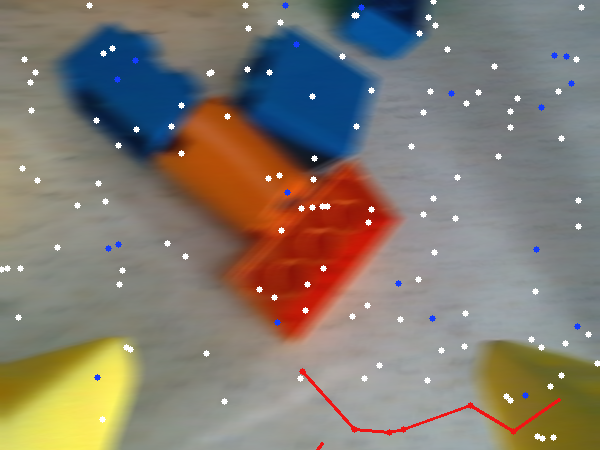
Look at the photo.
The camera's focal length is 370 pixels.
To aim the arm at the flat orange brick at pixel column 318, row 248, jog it 0.5 cm right and 0.4 cm up.
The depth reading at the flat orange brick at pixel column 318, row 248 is 13.3 cm.
